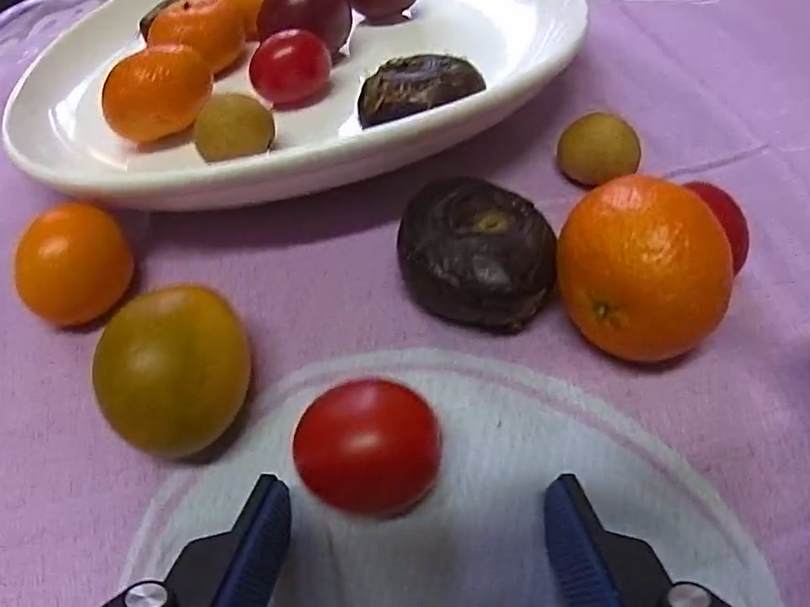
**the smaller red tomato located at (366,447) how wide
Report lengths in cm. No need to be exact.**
roughly 3 centimetres

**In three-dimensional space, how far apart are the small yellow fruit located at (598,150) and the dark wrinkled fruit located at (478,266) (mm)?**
roughly 68 millimetres

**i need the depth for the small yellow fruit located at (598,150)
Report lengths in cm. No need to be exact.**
roughly 17 centimetres

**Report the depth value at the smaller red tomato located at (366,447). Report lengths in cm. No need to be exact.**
roughly 11 centimetres

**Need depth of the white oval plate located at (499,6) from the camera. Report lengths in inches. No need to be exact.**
roughly 9 inches

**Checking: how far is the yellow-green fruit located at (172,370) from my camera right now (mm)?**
roughly 114 millimetres

